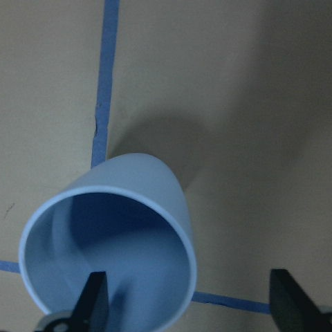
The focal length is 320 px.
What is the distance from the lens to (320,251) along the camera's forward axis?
0.802ft

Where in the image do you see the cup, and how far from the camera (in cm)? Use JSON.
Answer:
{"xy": [140, 187], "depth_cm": 14.5}

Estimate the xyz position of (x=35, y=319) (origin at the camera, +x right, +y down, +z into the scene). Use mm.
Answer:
(-115, 136, 280)

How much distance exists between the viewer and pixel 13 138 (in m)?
0.235

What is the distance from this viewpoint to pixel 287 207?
0.236 m

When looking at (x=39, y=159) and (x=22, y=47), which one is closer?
(x=22, y=47)

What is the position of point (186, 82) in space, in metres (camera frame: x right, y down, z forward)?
(0.014, -0.056, 0.217)

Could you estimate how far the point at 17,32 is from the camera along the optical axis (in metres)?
0.214

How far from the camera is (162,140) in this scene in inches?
8.99

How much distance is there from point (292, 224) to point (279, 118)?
0.080 m

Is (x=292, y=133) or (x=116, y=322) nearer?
(x=116, y=322)

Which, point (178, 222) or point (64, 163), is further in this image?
point (64, 163)

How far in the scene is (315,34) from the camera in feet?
0.669

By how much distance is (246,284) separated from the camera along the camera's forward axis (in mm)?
257

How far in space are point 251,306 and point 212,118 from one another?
0.515 ft

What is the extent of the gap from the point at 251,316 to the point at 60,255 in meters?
0.175

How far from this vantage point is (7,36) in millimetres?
215
